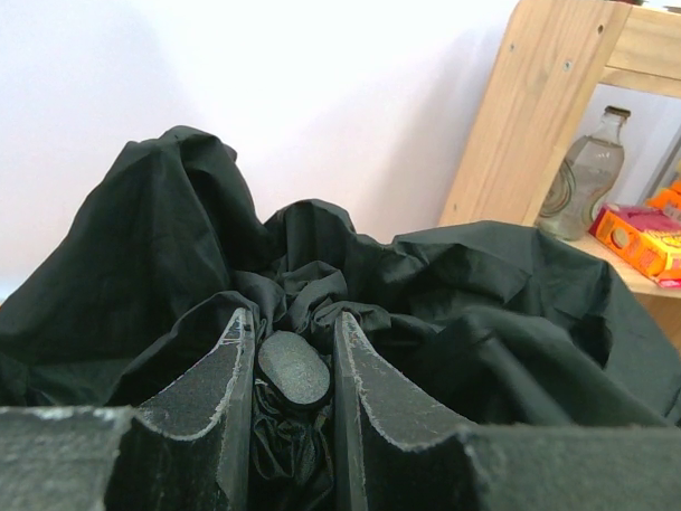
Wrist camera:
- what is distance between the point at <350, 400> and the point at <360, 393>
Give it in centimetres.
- Somewhere around 0.5 cm.
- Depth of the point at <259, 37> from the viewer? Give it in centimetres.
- Its depth is about 59.3 cm.
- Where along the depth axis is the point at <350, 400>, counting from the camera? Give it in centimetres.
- 9.2 cm from the camera.
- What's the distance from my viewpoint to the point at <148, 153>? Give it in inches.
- Maybe 6.2 in.
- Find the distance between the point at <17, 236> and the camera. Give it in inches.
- Estimated at 24.3 in.
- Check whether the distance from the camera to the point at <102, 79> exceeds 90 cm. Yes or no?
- No
